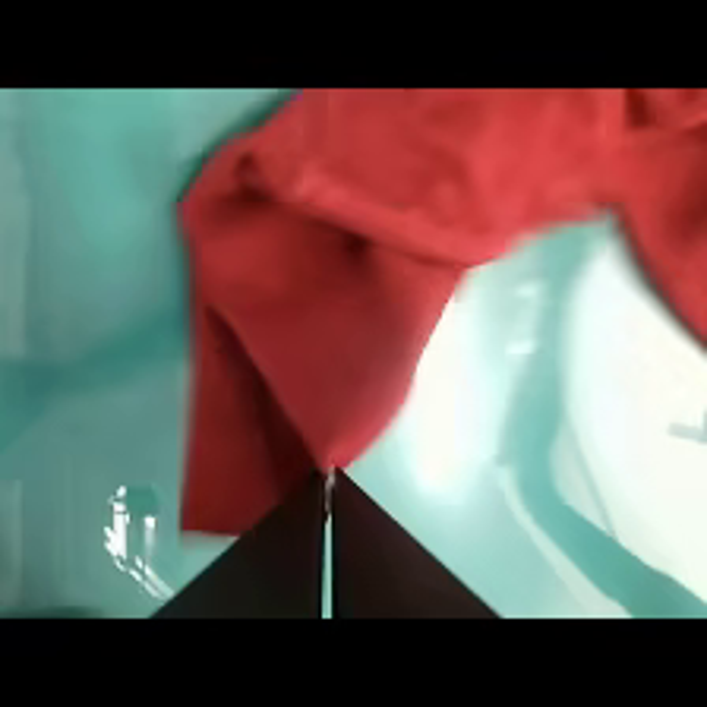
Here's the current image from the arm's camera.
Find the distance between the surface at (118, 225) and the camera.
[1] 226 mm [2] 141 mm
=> [1]
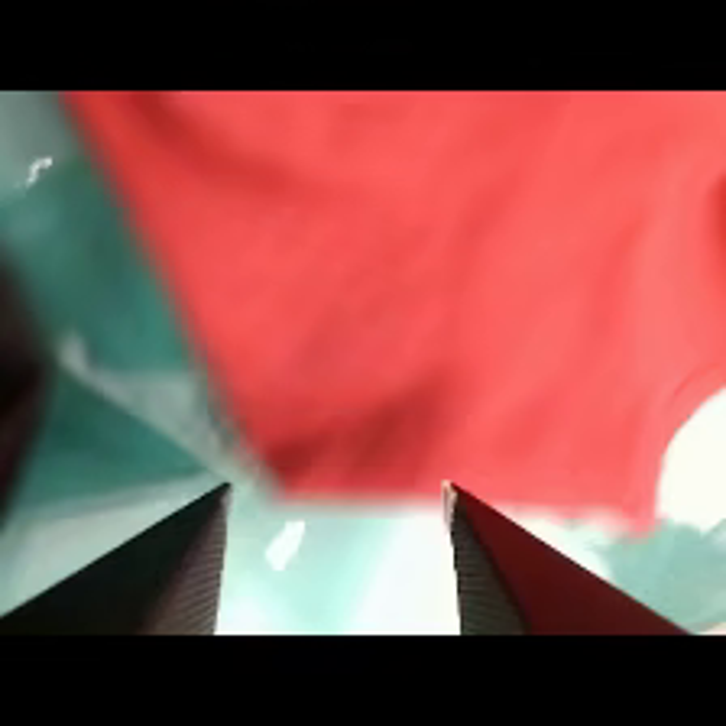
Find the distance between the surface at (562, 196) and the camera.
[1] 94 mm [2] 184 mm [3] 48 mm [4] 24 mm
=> [2]
